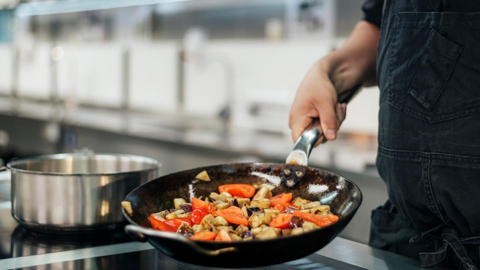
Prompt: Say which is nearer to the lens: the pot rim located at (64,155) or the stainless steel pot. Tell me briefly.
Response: The nearer one is the stainless steel pot.

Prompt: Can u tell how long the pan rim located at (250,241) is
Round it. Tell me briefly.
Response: close to 11 inches

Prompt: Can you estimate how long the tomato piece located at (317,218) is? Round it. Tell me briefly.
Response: My estimate is 2 inches.

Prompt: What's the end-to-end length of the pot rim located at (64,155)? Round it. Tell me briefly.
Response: It's about 10 inches long.

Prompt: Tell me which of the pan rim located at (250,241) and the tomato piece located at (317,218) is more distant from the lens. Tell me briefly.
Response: The tomato piece is more distant.

